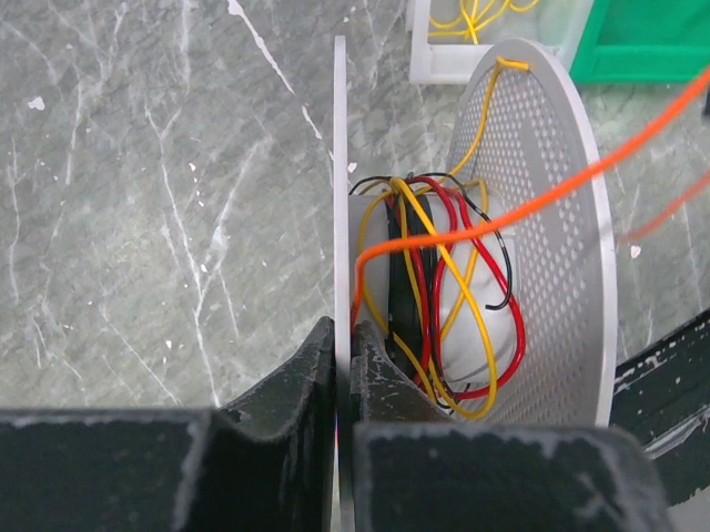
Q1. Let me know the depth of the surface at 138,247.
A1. about 39.1 centimeters

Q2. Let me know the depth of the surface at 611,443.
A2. about 3.3 centimeters

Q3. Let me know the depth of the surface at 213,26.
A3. about 39.3 centimeters

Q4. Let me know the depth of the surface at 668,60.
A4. about 34.8 centimeters

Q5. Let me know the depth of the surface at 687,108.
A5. about 38.9 centimeters

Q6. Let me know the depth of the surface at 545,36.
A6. about 36.9 centimeters

